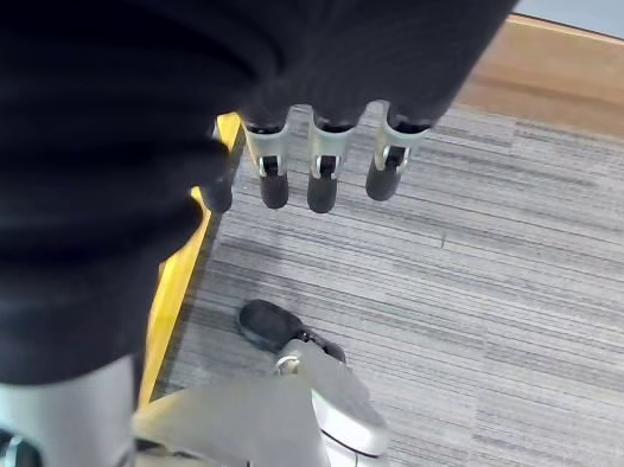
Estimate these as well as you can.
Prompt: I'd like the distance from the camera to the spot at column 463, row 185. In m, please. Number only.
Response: 0.591

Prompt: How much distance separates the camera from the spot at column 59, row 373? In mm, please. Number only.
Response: 58

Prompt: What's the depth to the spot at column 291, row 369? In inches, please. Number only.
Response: 13.3

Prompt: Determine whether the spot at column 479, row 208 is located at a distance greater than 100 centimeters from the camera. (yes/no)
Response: No

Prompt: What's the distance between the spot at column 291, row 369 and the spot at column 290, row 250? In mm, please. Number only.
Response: 246

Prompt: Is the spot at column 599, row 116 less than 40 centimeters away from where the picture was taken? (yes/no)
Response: No

